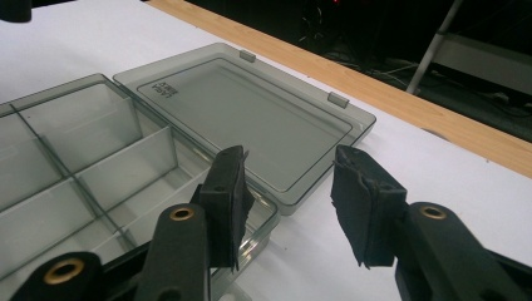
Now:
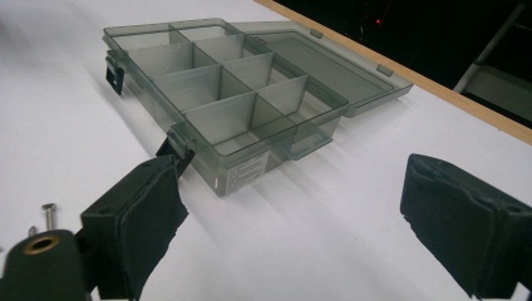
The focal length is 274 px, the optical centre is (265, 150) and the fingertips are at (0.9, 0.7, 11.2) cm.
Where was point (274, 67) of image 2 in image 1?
[178, 141]
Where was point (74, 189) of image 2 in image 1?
out of view
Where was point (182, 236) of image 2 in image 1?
out of view
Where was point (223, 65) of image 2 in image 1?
[79, 178]
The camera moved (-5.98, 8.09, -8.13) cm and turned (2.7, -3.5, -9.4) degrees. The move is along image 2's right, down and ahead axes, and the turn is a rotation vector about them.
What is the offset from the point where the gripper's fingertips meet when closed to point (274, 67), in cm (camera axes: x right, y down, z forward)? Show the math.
Same point in image 1: (178, 141)
Lens distortion: small
With the camera's turn undone = (178, 141) rotated by (-2.7, 3.5, 9.4) degrees = (198, 141)
Shift in x = 198 − 274 = -76 px
Pixels from centre = 198 − 265 = -67 px
Depth = (focal length × move right − pixels from centre × move ahead) / shift = (274 × (-5.98) − (-67) × (-8.13)) / (-76) = (-1638.52 − 544.71) / (-76) = -2183.23 / (-76) = 28.7 cm
Right of the camera = (x − centre x) × depth / focal length = (274 − 265) × 28.7 / 274 = 0.9 cm
Down from the camera = (y − centre y) × depth / focal length = (67 − 150) × 28.7 / 274 = -8.7 cm
From the fingertips = (right, down, depth) − fingertips = (0.9, -8.7, 28.7) − (0.9, 0.7, 11.2) = (0.0, -9.4, 17.5) cm
If I closed now, would that point be between the fingertips? no
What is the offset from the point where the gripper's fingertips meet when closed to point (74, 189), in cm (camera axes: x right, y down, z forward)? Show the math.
Same point in image 1: out of view, so can't triangulate
Depth by eye ≈ 17.5 cm
Right of the camera = (x − centre x) × depth / focal length = (74 − 265) × 17.5 / 274 = -12.2 cm
Down from the camera = (y − centre y) × depth / focal length = (189 − 150) × 17.5 / 274 = 2.5 cm
From the fingertips = (right, down, depth) − fingertips = (-12.2, 2.5, 17.5) − (0.9, 0.7, 11.2) = (-13.1, 1.8, 6.3) cm
If I closed now, would that point be between the fingertips? no
